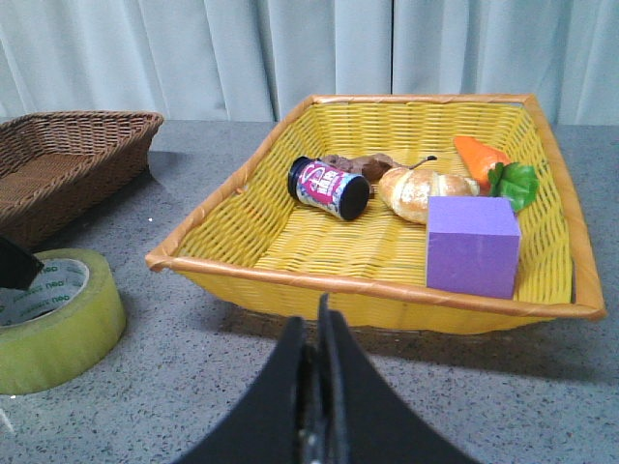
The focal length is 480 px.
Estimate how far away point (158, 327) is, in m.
0.380
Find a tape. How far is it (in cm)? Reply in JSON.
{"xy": [61, 324], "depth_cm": 32.0}
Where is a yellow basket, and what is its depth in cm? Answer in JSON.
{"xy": [265, 251], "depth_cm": 44.1}
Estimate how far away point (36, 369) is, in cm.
32.2
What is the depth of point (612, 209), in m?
0.485
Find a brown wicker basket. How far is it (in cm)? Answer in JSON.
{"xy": [65, 159], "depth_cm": 68.6}
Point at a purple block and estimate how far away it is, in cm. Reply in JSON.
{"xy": [474, 231], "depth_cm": 33.1}
